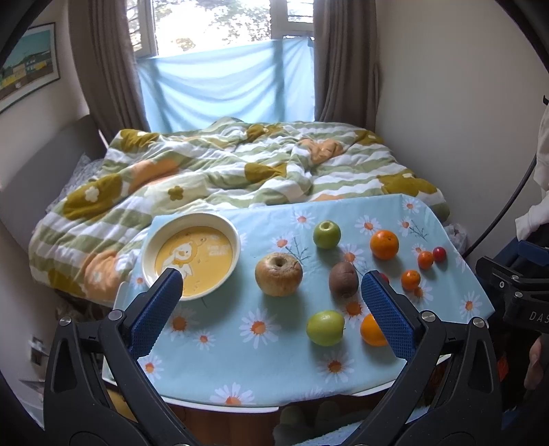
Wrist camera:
Q: nearer the camera? the spot at <234, 379> or the spot at <392, 149>
A: The spot at <234, 379>
Q: what is distance of the spot at <144, 273> to the camera
A: 31.9 centimeters
Q: Judge whether the spot at <273, 353> lies more than 14 centimeters away from the camera. Return a boolean.
A: True
Q: What's the camera's distance to the spot at <109, 139>?
A: 121.6 centimeters
Q: Let me know the depth of the spot at <254, 77>.
A: 131.6 centimeters
Q: Find the distance between the spot at <178, 135> and the camera.
A: 127.8 centimeters
Q: Find the distance between the spot at <392, 149> and the spot at <144, 273>.
A: 141.9 centimeters
